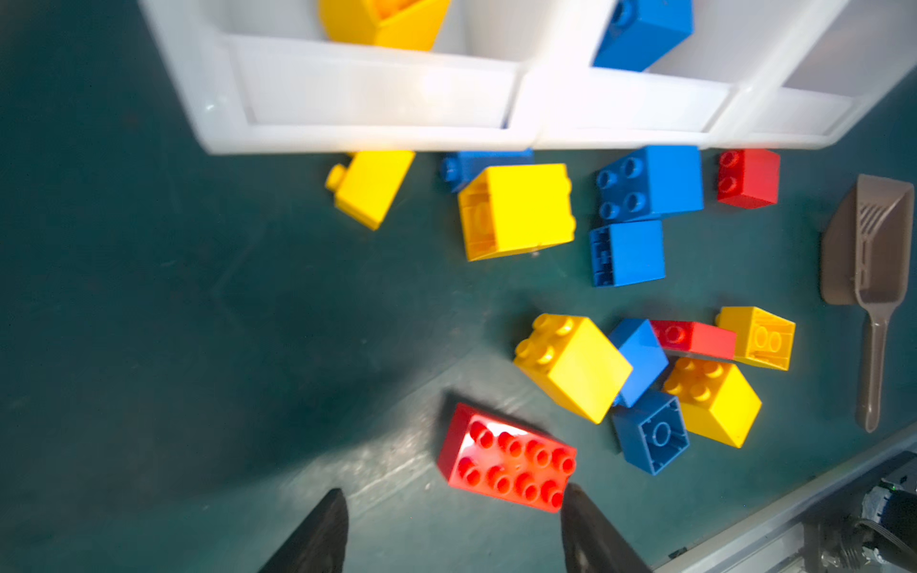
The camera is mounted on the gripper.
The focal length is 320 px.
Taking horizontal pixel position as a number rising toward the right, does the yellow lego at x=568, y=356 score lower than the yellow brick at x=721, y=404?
yes
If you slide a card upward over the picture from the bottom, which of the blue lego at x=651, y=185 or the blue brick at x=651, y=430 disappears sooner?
the blue brick
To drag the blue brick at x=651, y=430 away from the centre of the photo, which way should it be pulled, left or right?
right
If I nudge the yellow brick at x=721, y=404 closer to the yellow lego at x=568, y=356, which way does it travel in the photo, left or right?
left
